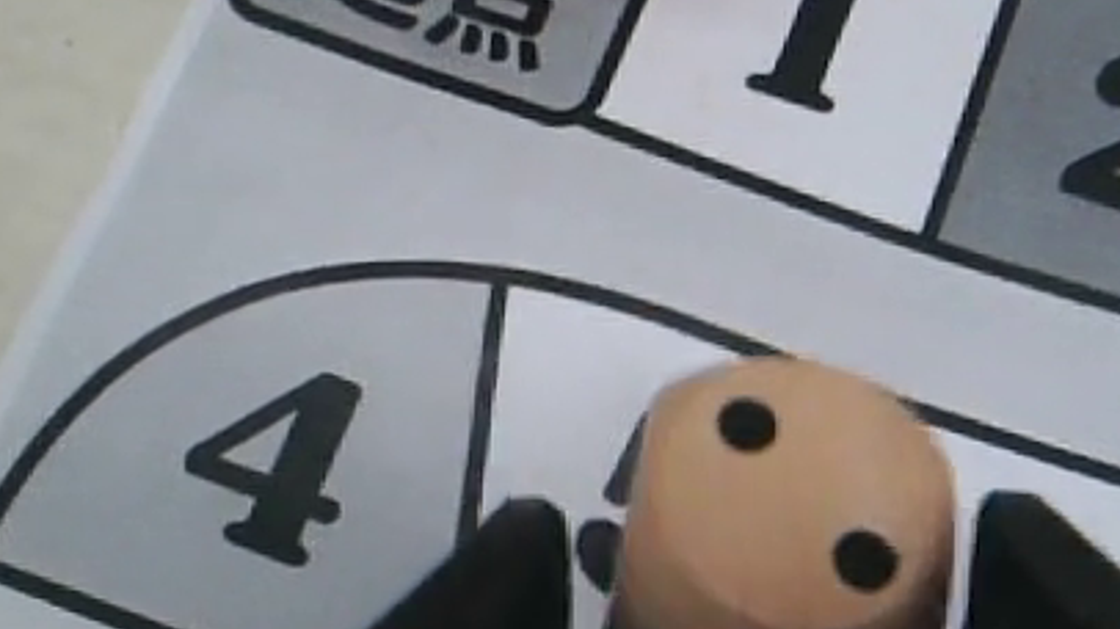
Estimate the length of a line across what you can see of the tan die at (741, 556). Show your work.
Real size ≈ 2.8 cm
Opposite edges: (619, 536), (950, 591)
Size in pixels = sqrt((950 - 619)^2 + (591 - 536)^2) = 336 px
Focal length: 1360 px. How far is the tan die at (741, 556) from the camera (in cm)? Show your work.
Depth = focal length * real size / size in pixels = 1360 * 2.8 / 336 = 11.3 cm
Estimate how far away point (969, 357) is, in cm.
17.0
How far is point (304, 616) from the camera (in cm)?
16.3
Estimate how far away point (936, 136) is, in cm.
17.7
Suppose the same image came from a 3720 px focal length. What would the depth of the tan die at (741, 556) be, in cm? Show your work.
Depth = focal length * real size / size in pixels = 3720 * 2.8 / 336 = 31.0 cm
